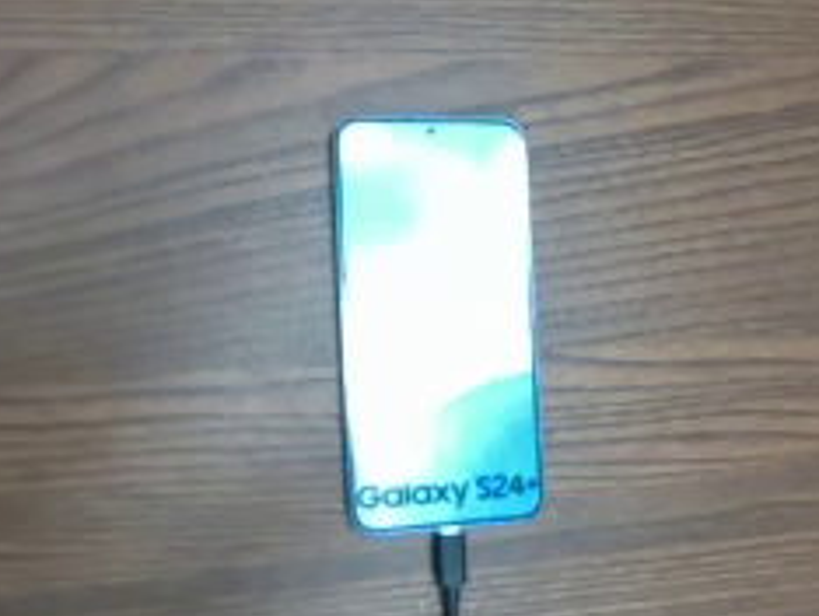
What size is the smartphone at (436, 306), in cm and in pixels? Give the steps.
Actual size ≈ 15.8 cm
Endpoints: (427, 120), (447, 526)
Size in pixels = √((447 − 427)² + (526 − 120)²) = 406 px
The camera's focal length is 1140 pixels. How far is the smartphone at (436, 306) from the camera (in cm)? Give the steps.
Depth = focal length × actual size / size in pixels = 1140 × 15.8 / 406 = 44.4 cm
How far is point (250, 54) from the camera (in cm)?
43.7
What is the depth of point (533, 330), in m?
0.46
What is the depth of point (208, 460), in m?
0.42
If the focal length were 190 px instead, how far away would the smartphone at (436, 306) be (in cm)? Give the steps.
Depth = focal length × actual size / size in pixels = 190 × 15.8 / 406 = 7.4 cm
